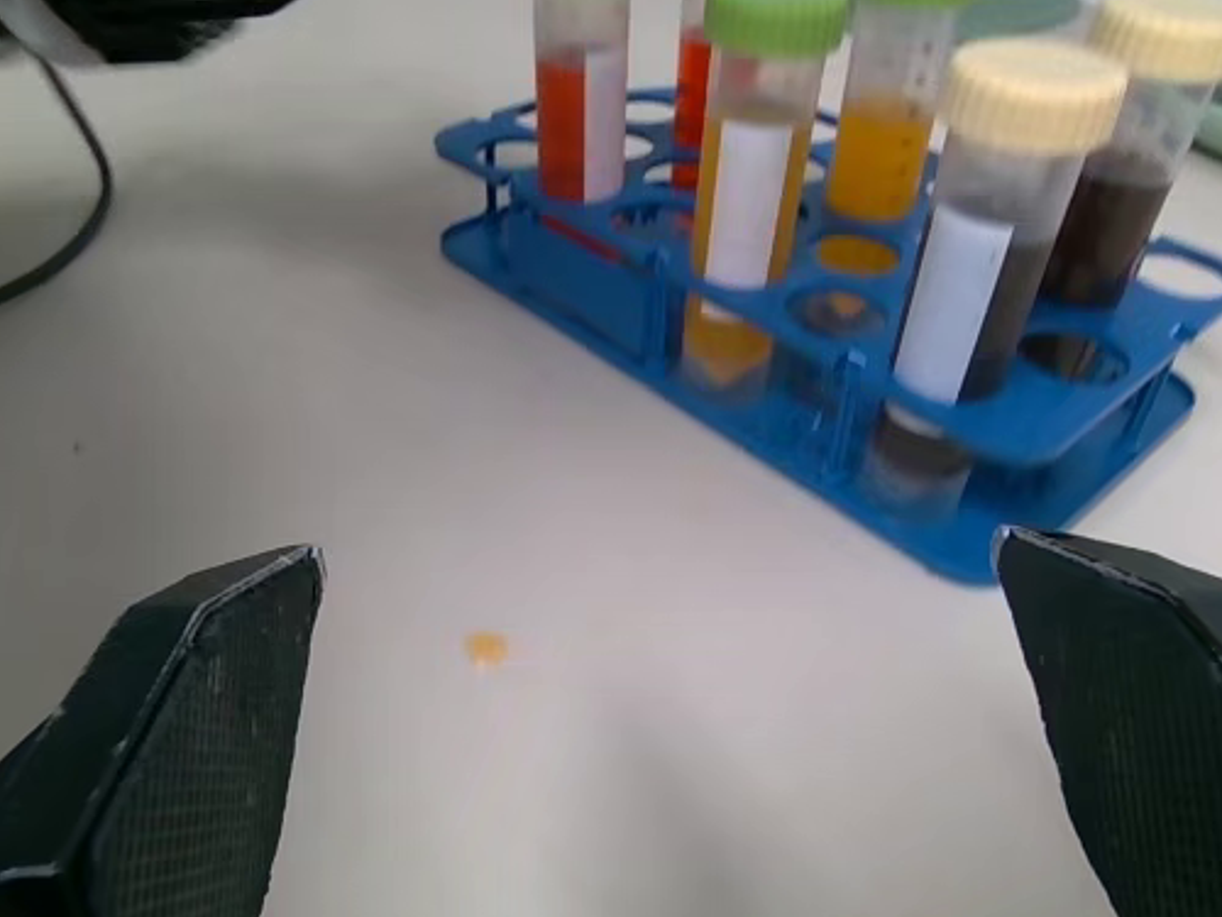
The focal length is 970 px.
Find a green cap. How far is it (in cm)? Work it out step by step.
Position in the image: (763, 13)
Opposite edges: (705, 13), (846, 13)
Size in the image = 846 - 705 = 141 px
Real size ≈ 3.3 cm
Depth = focal length · real size / size in the image = 970 · 3.3 / 141 = 22.7 cm
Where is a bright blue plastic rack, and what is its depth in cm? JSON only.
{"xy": [600, 270], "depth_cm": 30.1}
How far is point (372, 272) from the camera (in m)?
0.36
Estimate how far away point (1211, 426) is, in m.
0.30
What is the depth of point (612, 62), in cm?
28.1
